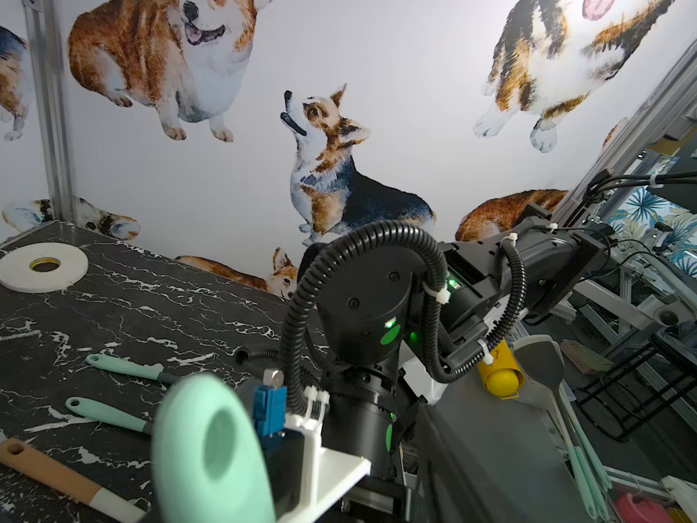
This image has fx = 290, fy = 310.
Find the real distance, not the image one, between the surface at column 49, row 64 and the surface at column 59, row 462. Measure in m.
Somewhere around 0.616 m.
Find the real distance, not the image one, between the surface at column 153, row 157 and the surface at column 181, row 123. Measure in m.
Somewhere around 0.101 m.
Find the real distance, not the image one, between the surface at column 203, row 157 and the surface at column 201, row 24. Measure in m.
Somewhere around 0.217 m.
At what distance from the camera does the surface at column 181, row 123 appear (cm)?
Roughly 56.5 cm from the viewpoint.
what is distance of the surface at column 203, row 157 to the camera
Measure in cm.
It's 59.7 cm away.
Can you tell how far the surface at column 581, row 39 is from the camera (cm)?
Somewhere near 47.2 cm.
